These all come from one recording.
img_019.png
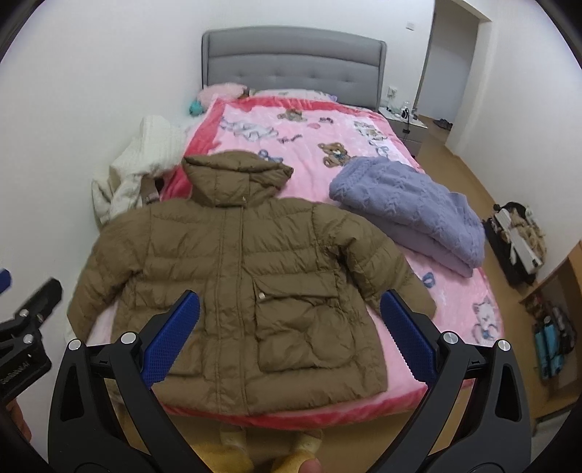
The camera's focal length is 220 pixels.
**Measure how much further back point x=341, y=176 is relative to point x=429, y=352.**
607mm

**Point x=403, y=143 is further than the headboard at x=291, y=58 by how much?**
372mm

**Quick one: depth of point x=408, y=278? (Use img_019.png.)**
501mm

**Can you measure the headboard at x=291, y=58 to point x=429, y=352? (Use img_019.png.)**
1953mm

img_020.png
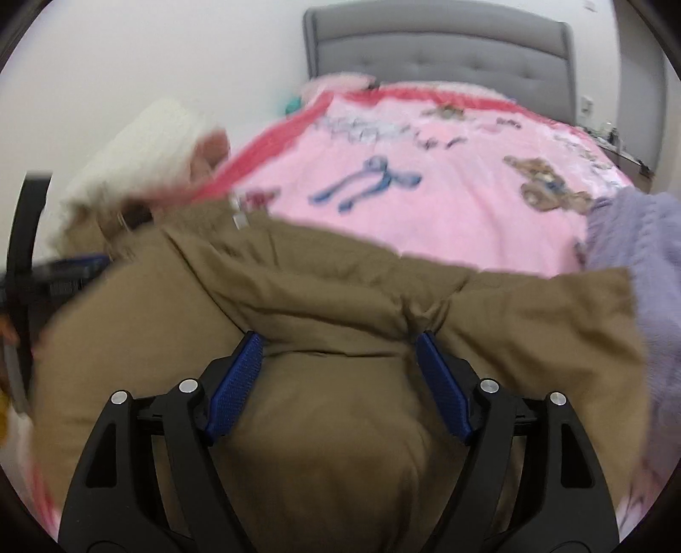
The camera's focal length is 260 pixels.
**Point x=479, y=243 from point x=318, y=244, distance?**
196mm

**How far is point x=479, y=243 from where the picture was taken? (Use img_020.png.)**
268mm

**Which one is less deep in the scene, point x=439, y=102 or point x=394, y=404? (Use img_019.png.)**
point x=394, y=404

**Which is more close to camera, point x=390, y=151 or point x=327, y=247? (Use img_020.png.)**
point x=327, y=247

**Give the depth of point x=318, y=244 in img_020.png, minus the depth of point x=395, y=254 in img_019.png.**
-343mm

